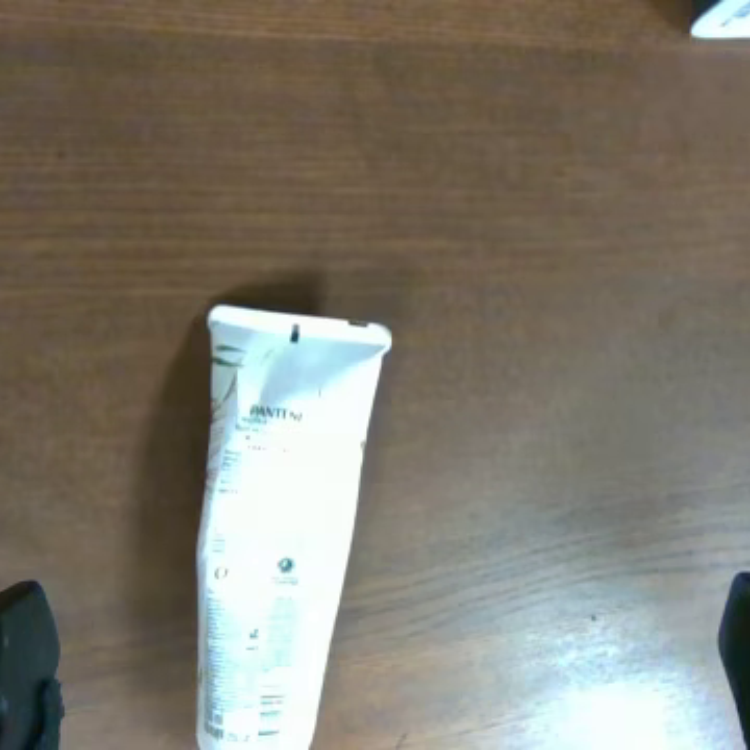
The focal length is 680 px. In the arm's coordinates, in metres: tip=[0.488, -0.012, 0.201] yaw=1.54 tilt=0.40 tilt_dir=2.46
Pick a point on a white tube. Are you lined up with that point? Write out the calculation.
White tube: pixel (296, 363)
Spot straight below the gripper: (276, 401)
Gap right in the picture ≈ 0.009 m
Gap up in the picture ≈ 0.014 m
Picture right, in the arm's axes = (cos(yaw), sin(yaw)) = (cos(1.54), sin(1.54)) = (0.031, 1.000)
Picture up, in the arm's axes = (-sin(yaw), cos(yaw)) = (-1.000, 0.031)
Move = gap right × picture right + gap up × picture up = 0.009 × (0.031, 1.000) + 0.014 × (-1.000, 0.031) = (-0.014, 0.009) m
Target = tip + move = (0.488, -0.012) + (-0.014, 0.009) = (0.474, -0.003) m
Distance to move = √((-0.014)² + 0.009²) = 0.017 m
Lined up (within 0.02 m)? 0.017 < 0.02, so yes
